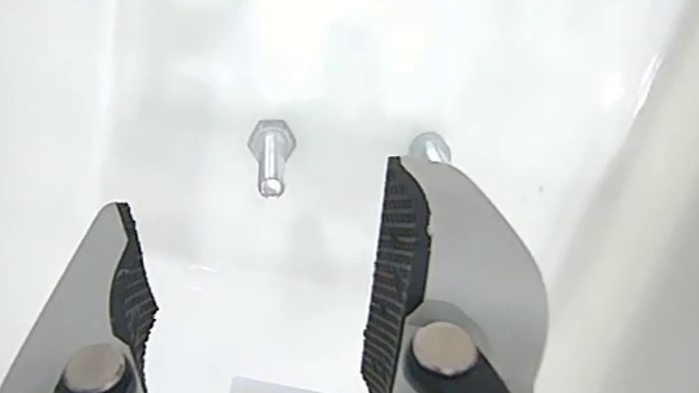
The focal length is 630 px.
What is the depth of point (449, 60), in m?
0.195
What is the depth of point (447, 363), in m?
0.085
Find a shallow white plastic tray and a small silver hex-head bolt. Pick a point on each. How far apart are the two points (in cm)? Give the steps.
Shallow white plastic tray: pixel (617, 72), depth ≈ 19.8 cm
Small silver hex-head bolt: pixel (268, 155), depth ≈ 19.9 cm
Gap across the image ≈ 11.5 cm
Depth gap = 19.9 - 19.8 = 0.1 cm
Straight-line distance = √(gap across the image² + depth gap²) = √(11.5² + 0.1²) = 11.5 cm
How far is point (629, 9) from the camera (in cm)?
18.9
